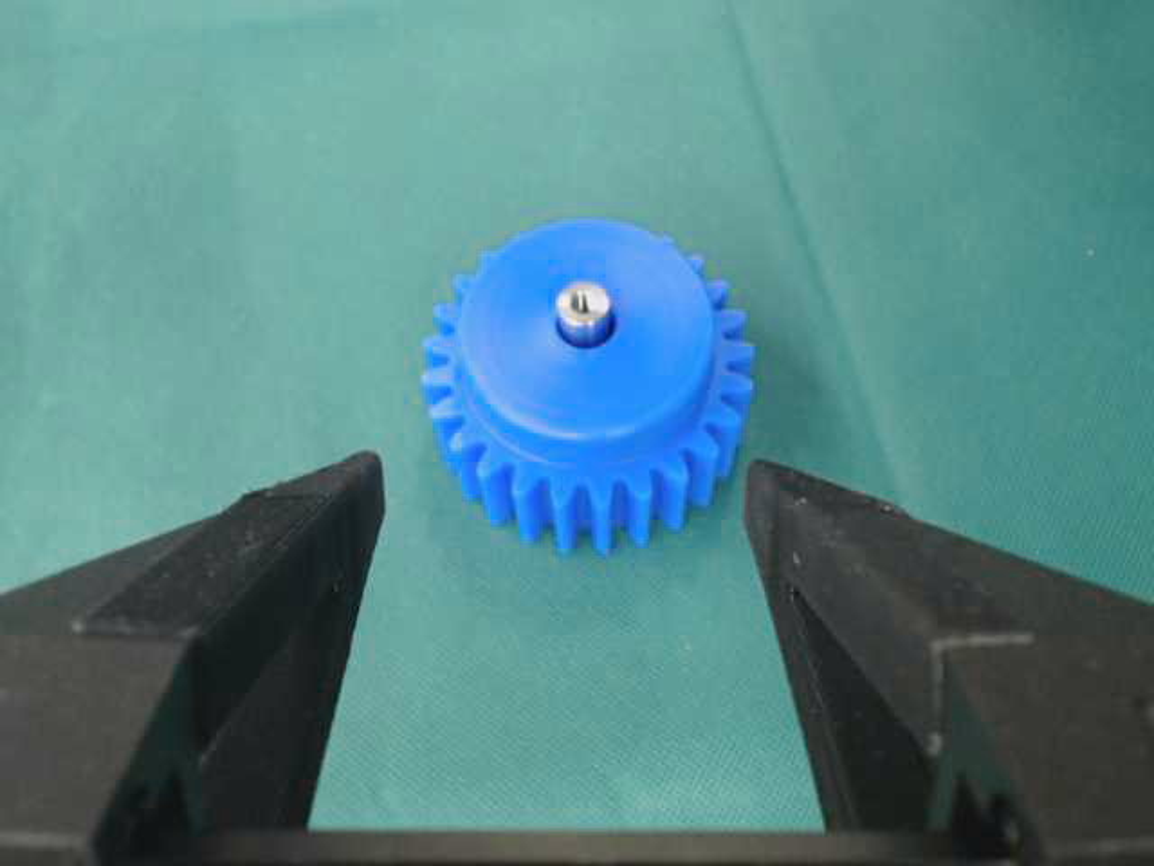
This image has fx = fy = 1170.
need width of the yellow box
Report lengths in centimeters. No yellow box in view
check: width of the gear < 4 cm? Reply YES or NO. NO
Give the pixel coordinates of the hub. (581,307)
